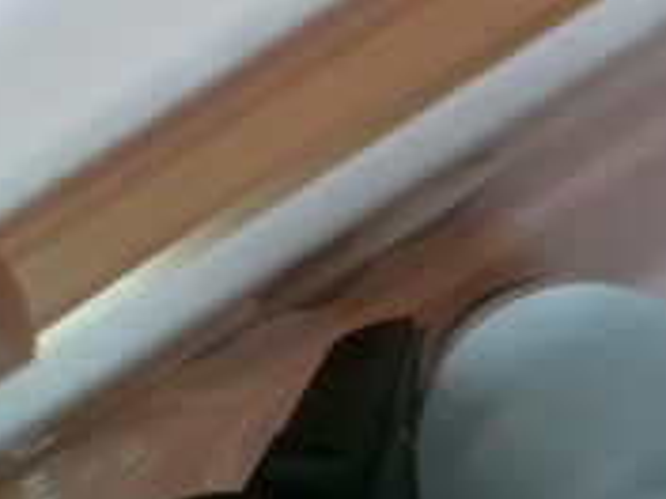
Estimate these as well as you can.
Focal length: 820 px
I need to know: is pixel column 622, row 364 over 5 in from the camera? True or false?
false
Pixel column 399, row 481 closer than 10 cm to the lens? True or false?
true
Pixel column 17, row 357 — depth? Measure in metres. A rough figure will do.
Depth: 0.05 m.
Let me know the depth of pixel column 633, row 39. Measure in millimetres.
44 mm.
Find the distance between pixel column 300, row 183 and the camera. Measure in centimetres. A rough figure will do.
About 5 cm.
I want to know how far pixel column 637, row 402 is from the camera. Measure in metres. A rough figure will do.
Roughly 0.09 m.
